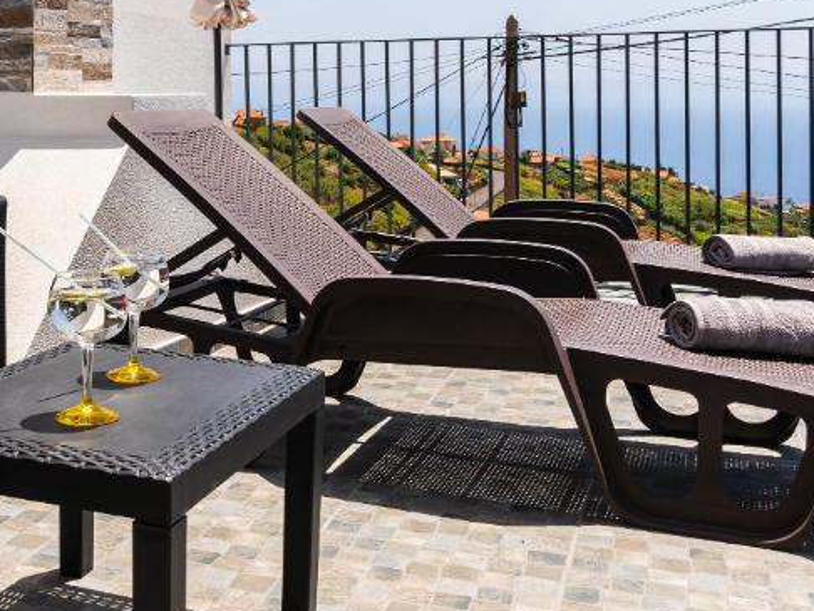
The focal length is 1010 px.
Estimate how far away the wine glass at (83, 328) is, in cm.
162.7
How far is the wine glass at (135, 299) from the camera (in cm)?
172.3
